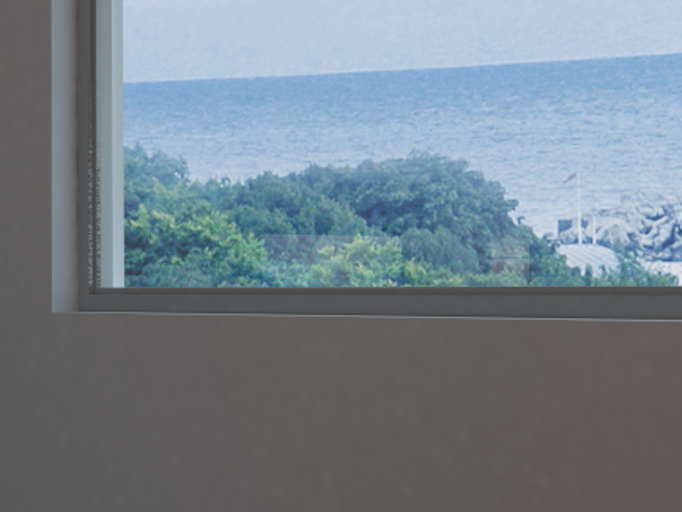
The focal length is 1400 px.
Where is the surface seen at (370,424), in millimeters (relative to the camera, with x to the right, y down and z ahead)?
(70, 400, 3363)

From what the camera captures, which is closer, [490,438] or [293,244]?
[490,438]

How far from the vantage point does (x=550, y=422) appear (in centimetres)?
307

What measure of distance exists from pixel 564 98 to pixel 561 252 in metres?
0.35

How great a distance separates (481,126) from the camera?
10.9 ft

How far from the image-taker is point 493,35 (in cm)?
330

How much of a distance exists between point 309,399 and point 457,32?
97cm

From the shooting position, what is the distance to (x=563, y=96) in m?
3.20

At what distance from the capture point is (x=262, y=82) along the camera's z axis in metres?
3.74

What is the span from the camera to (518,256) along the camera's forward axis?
3267mm

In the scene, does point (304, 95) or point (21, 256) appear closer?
point (304, 95)

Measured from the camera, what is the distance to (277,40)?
3708 millimetres

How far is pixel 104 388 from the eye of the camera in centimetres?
392

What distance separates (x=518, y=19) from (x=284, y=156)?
77 centimetres

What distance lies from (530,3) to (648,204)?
21.7 inches

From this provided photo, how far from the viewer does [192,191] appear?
3.89 m

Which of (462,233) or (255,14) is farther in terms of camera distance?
(255,14)

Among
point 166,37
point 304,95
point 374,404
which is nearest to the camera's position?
point 374,404

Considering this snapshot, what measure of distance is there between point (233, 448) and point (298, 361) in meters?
0.32

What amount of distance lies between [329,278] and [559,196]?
69cm

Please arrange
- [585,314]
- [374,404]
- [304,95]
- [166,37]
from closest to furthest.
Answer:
[585,314], [374,404], [304,95], [166,37]

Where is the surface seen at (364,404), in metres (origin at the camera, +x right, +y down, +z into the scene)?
(0.05, 0.35, 3.37)

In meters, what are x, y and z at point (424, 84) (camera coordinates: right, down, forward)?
(0.20, -0.42, 3.42)
